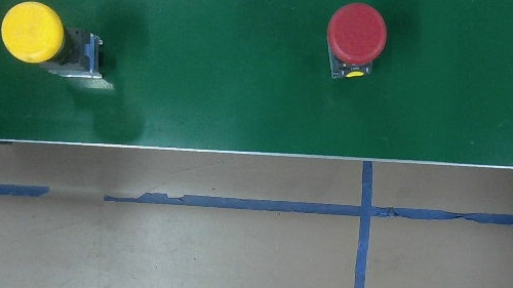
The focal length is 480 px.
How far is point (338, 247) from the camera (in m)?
0.465
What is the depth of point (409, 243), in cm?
46.7
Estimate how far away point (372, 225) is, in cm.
46.4
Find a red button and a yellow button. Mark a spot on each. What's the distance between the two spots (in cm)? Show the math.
Red button: pixel (355, 30), depth ≈ 32.3 cm
Yellow button: pixel (32, 28), depth ≈ 30.4 cm
Offset in the image plane ≈ 20.8 cm
Depth offset = 32.3 - 30.4 = 1.9 cm
Straight-line distance = √(offset in the image plane² + depth offset²) = √(20.8² + 1.9²) = 20.9 cm
